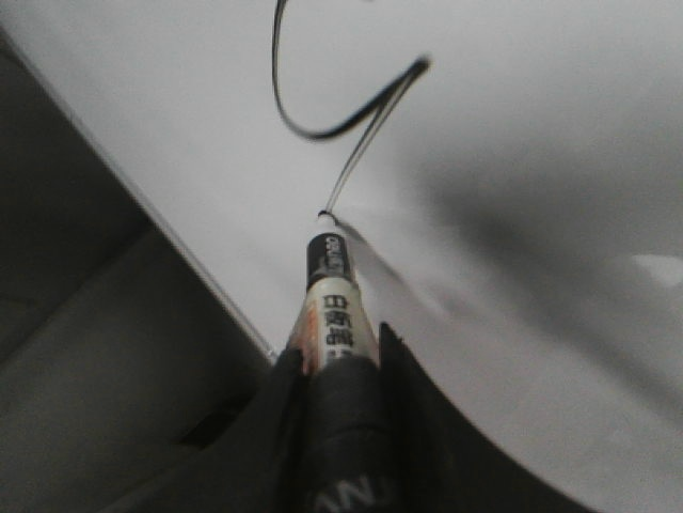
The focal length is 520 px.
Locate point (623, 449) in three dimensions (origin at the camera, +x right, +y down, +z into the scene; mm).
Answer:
(73, 52, 135)

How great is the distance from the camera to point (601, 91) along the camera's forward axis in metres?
0.099

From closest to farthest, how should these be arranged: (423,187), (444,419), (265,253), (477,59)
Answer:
(444,419) → (477,59) → (423,187) → (265,253)

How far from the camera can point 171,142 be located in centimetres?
28.5

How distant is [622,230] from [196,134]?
19.8 cm

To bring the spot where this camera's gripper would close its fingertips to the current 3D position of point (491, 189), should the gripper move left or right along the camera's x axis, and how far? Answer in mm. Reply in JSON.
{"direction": "right", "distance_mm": 35}

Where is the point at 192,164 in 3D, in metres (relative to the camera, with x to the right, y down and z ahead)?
(-0.076, -0.042, 0.276)

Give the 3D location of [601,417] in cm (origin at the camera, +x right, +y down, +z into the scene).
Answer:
(6.8, 4.5, 13.7)

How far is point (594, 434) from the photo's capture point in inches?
5.56

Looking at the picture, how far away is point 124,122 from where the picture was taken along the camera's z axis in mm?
329

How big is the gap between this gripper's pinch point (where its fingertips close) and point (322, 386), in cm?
2.5

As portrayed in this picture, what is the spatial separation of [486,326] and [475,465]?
0.090 meters

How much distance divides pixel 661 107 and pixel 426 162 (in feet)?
0.200

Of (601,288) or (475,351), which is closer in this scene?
(601,288)

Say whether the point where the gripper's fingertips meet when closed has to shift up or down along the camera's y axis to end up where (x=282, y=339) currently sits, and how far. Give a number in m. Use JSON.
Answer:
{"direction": "down", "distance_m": 0.024}

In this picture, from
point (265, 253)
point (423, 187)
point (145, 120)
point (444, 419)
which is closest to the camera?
point (444, 419)

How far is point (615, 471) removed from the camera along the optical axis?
14.1 centimetres

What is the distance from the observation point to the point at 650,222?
0.103 m

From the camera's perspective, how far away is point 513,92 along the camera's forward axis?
0.114 m

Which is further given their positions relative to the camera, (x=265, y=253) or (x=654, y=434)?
(x=265, y=253)

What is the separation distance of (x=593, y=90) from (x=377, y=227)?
8.7 centimetres

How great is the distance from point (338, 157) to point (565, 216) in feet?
0.258

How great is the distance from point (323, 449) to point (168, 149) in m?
0.251

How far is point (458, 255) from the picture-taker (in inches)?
5.98

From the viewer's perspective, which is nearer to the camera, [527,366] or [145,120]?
[527,366]

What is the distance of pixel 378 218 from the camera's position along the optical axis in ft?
0.568

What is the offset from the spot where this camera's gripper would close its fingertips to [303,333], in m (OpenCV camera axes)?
(-0.011, -0.011, 0.009)
